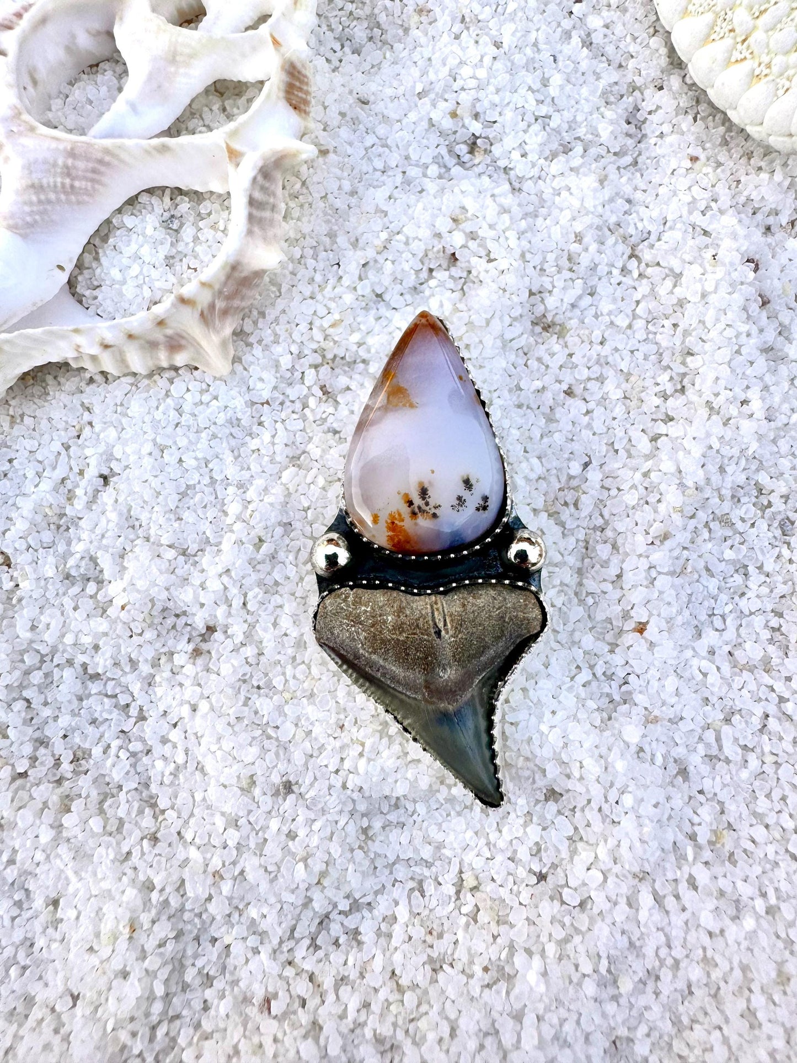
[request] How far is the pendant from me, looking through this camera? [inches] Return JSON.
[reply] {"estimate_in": 3.8}
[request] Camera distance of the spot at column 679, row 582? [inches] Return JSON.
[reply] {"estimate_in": 4.1}
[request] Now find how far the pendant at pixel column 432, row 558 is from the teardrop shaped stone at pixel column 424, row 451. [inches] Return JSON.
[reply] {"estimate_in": 0.5}
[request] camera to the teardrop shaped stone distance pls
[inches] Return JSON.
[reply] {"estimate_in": 3.7}
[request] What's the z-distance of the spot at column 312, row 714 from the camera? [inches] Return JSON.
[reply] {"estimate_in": 4.1}
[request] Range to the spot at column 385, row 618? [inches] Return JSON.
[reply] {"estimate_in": 3.7}
